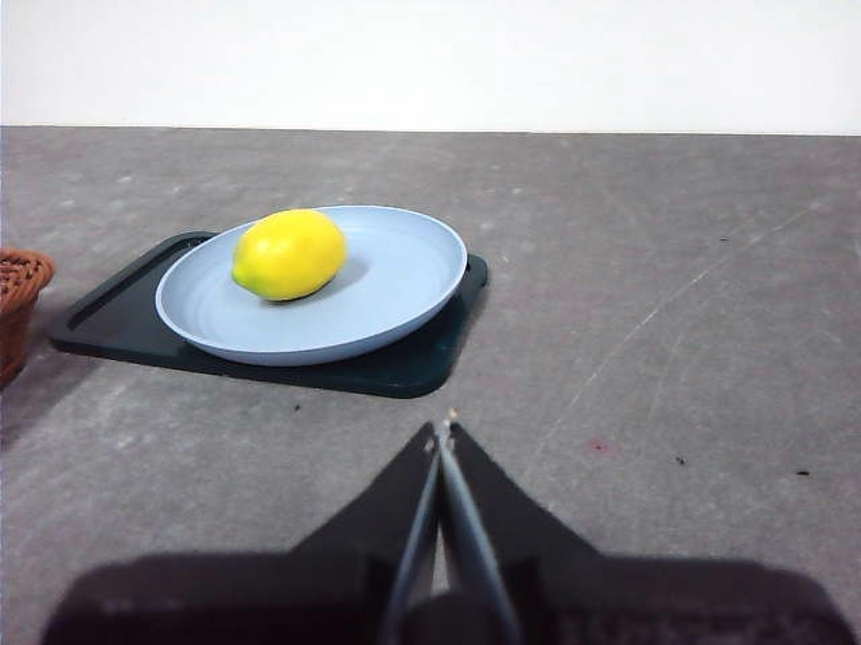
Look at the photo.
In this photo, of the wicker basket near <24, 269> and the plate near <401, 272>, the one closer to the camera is the wicker basket.
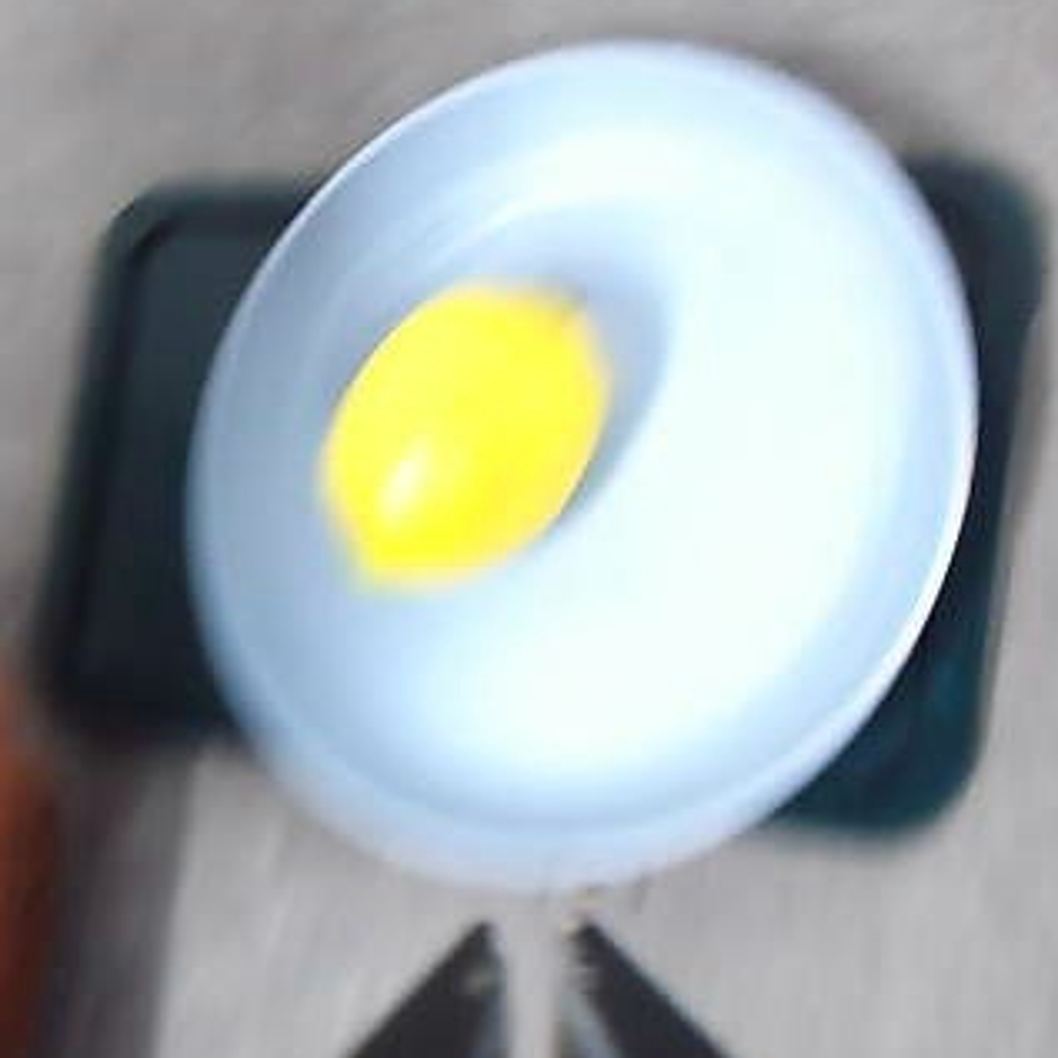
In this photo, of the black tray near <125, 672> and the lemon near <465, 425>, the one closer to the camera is the lemon.
